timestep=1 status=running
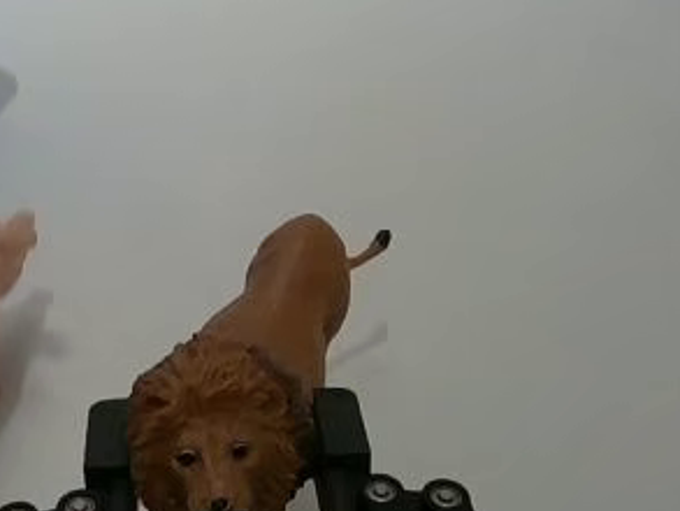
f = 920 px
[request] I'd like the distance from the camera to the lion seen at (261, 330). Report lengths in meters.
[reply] 0.175 m
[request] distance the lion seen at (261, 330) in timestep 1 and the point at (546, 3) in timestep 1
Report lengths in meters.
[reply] 0.294 m
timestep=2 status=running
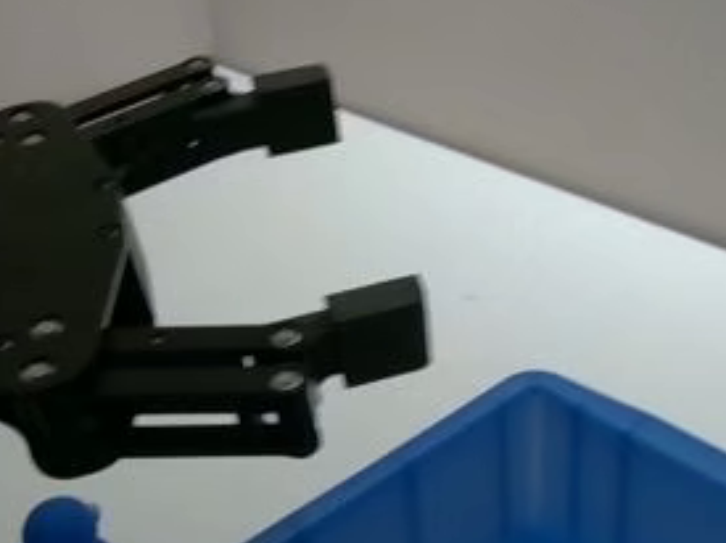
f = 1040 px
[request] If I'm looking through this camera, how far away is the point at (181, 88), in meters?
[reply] 0.255 m
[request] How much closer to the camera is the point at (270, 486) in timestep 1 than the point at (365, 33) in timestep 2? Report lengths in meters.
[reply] 0.633 m
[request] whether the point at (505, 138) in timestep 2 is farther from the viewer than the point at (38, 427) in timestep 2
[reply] yes
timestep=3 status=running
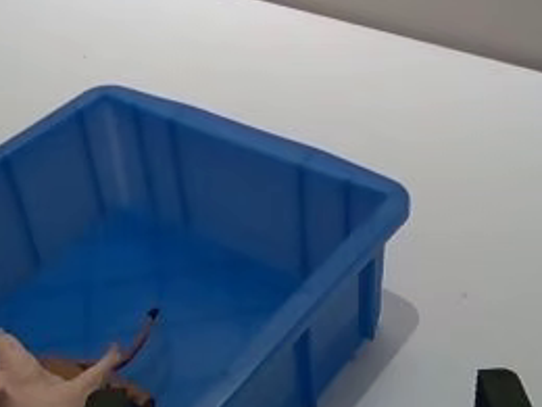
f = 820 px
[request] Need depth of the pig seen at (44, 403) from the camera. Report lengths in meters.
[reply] 0.282 m
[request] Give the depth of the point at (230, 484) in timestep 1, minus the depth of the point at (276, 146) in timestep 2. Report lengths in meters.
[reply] -0.105 m
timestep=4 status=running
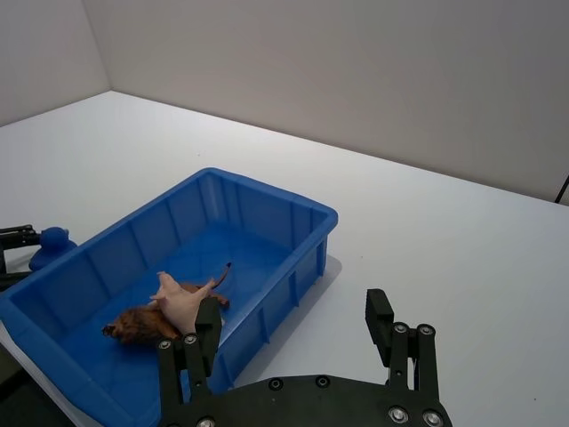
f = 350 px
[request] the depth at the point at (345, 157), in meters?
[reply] 0.559 m
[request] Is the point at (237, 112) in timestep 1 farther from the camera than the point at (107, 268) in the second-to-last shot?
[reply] no
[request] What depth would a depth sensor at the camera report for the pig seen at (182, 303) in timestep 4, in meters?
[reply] 0.280 m
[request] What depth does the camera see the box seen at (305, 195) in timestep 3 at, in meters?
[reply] 0.364 m
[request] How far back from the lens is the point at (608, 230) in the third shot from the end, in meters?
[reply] 0.624 m
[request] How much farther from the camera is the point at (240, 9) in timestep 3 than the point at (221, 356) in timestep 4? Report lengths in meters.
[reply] 0.389 m
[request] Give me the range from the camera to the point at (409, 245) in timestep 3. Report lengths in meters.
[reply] 0.415 m
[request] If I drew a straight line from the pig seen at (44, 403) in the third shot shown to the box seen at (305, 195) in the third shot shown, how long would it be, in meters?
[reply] 0.143 m
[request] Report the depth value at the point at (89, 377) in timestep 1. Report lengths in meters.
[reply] 0.245 m
